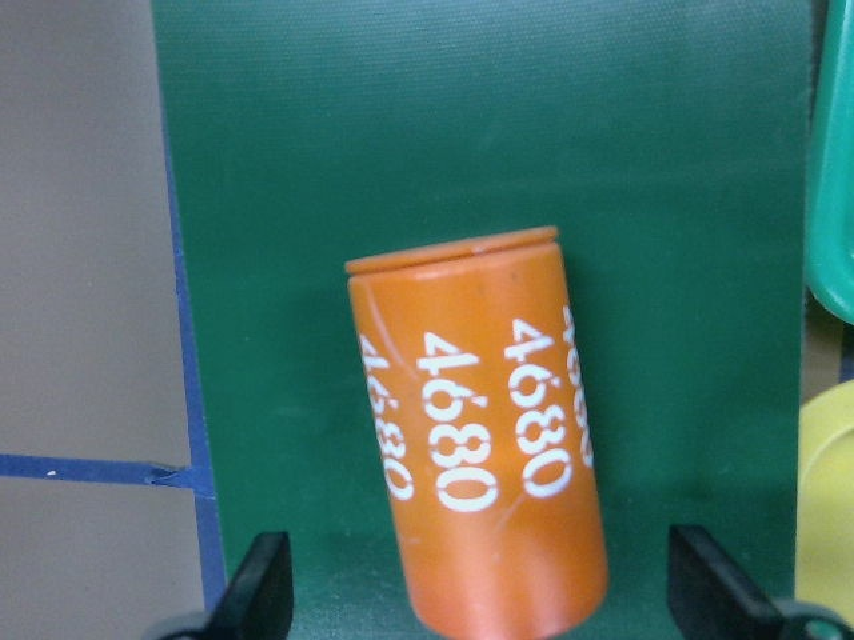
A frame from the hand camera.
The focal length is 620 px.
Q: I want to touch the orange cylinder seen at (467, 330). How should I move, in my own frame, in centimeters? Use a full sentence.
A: Seen from the gripper's frame, the fingertips reach the orange cylinder by moving 0.5 cm left, 6.1 cm up and 4.0 cm back.
